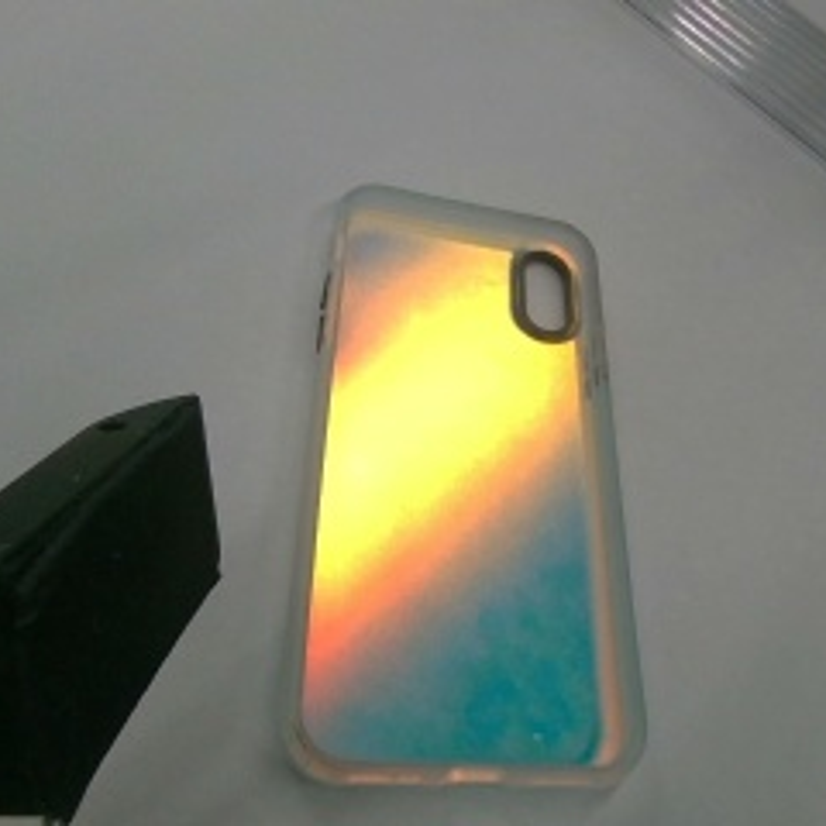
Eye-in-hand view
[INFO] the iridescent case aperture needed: 7.6 cm
